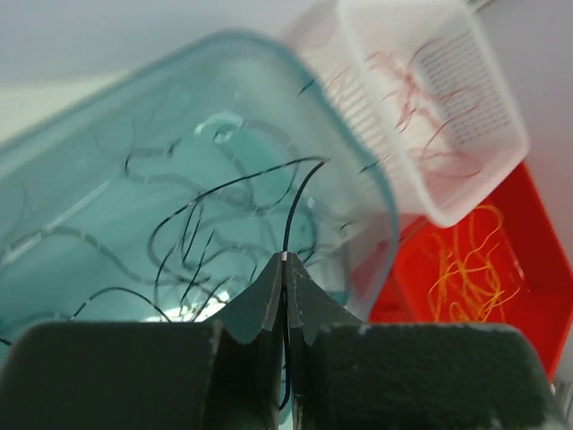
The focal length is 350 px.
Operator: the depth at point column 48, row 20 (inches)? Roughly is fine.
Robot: Around 9 in.
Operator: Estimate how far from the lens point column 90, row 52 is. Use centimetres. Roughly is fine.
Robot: Somewhere near 27 cm.
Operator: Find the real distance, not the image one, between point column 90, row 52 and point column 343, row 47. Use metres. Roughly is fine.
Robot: About 0.23 m apart.
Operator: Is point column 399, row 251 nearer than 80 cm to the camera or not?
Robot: yes
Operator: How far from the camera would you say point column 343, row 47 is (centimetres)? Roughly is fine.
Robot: Maybe 36 cm.
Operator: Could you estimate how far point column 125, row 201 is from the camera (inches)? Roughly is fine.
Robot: Somewhere near 11 in.
